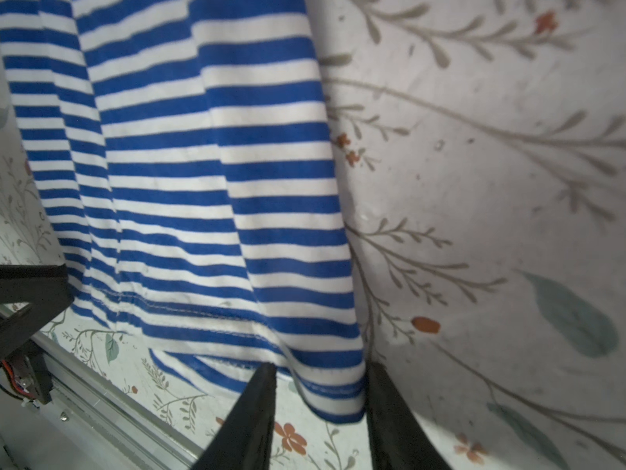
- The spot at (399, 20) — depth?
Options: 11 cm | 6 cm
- 6 cm
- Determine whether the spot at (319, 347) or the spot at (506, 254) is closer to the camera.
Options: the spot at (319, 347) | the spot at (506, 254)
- the spot at (506, 254)
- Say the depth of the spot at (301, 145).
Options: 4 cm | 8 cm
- 8 cm
